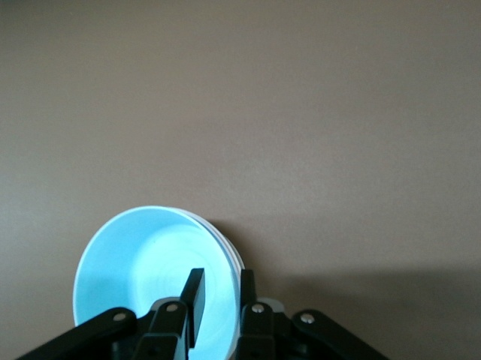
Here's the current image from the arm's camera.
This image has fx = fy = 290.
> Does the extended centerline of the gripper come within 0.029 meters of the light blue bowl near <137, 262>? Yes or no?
no
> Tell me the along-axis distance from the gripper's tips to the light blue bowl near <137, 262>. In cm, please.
6.4 centimeters ahead.
